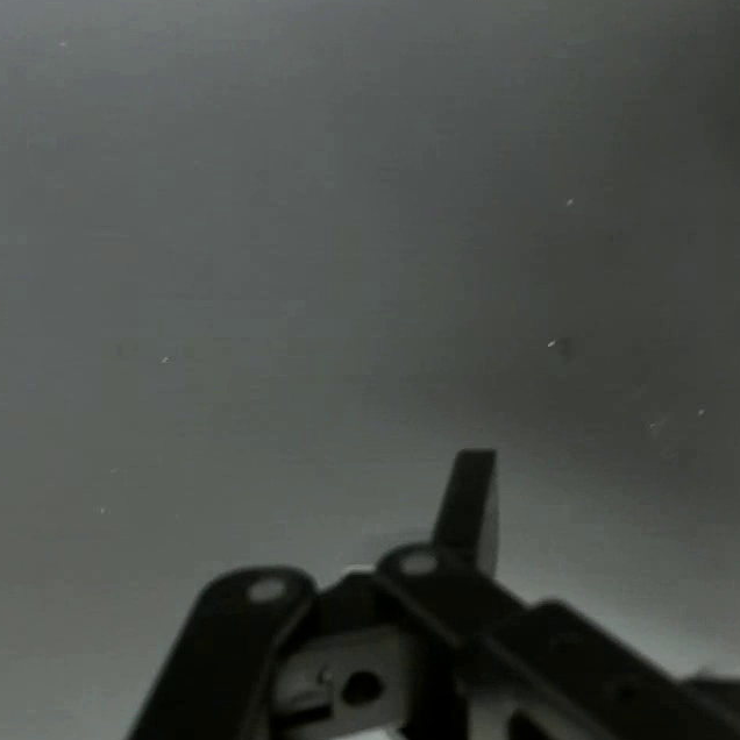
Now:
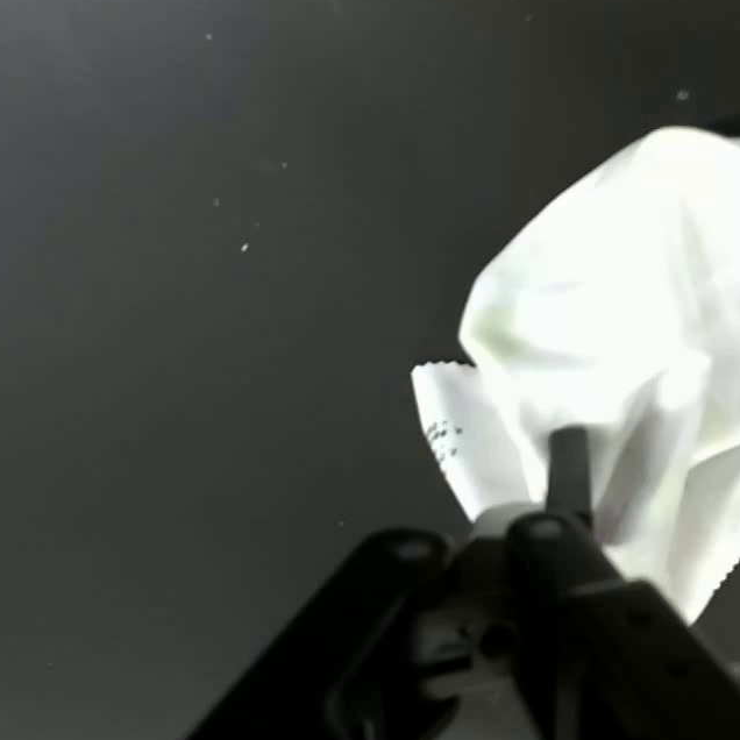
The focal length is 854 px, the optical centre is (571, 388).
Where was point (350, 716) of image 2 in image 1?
on the gripper
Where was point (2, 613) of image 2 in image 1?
[137, 288]
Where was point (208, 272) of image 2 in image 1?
out of view
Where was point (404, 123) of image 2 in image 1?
out of view
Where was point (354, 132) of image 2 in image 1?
out of view
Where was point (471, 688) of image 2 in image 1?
on the gripper
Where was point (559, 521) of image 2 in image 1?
on the gripper
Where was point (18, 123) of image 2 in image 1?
out of view
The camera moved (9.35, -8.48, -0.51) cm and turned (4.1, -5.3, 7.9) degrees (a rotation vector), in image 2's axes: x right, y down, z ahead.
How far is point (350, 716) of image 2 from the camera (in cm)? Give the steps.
Match in image 1: it moves with the camera, so can't triangulate
Depth ≈ 8.9 cm
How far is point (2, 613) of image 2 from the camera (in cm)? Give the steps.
Match in image 1: (137, 288)
Lens distortion: small
Without the rotation = (137, 288) rotated by (-4.1, 5.3, -7.9) degrees = (228, 405)
Parallax in x = 228 − 2 = 226 px
Pixels from centre = 228 − 571 = -343 px
Depth = (focal length × move right − pixels from centre × move ahead) ÷ parallax = (854 × 9.35 − (-343) × (-0.51)) ÷ 226 = (7984.9 − 174.93) ÷ 226 = 7809.97 ÷ 226 = 34.6 cm
